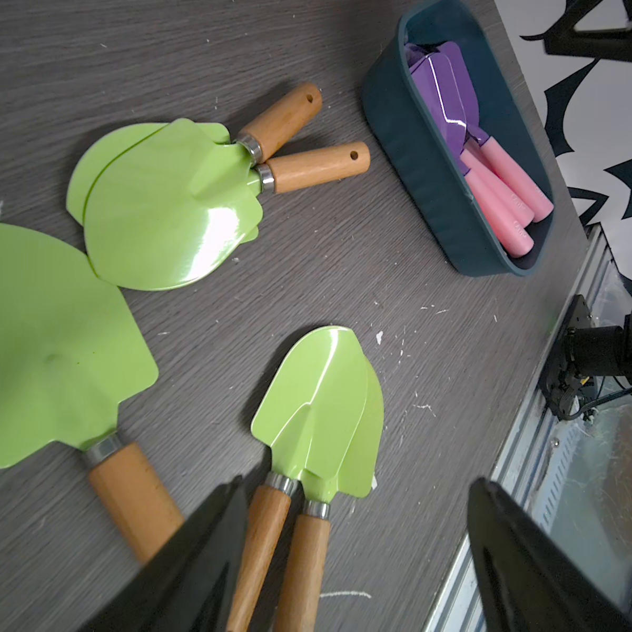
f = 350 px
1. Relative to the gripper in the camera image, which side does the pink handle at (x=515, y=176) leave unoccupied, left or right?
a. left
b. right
a. left
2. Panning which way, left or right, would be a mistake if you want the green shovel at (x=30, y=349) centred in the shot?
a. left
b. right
b. right
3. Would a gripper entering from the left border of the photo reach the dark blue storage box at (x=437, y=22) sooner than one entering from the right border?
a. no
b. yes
a. no
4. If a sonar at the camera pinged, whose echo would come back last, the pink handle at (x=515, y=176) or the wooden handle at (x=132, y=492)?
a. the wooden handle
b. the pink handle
b. the pink handle
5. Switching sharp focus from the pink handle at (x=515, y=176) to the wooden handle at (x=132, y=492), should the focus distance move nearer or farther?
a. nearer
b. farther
a. nearer
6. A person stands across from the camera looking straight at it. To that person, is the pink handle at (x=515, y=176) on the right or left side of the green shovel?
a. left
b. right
a. left
